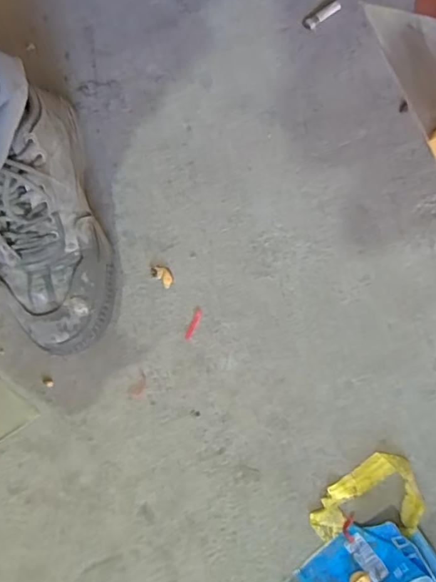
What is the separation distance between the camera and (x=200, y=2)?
0.539m

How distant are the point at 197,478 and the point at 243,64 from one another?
16.19 inches

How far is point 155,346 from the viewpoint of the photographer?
1.558 feet

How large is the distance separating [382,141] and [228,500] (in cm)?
37.2

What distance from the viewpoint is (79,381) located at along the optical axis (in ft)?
1.564

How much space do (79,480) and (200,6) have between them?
49.2cm

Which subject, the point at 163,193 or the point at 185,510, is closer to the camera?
the point at 185,510

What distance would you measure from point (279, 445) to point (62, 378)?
0.698ft

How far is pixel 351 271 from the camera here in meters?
0.470

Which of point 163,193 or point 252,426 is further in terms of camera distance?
point 163,193

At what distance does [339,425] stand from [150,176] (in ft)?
0.989

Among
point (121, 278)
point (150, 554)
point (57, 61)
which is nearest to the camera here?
point (150, 554)

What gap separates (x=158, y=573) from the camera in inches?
16.99

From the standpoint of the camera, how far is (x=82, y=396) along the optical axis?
47.3cm

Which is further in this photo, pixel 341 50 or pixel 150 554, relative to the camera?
pixel 341 50

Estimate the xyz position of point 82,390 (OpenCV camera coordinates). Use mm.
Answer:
(-127, 94, 474)

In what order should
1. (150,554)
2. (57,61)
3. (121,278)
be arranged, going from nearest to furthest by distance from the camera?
(150,554)
(121,278)
(57,61)

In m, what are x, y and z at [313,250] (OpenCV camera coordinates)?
(0.092, -0.039, 0.479)

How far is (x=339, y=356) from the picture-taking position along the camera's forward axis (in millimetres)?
457

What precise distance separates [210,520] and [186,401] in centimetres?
10.6

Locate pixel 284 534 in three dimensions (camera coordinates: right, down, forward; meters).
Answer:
(0.059, 0.214, 0.432)

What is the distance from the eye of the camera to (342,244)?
0.476 meters

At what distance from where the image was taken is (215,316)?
0.476 meters
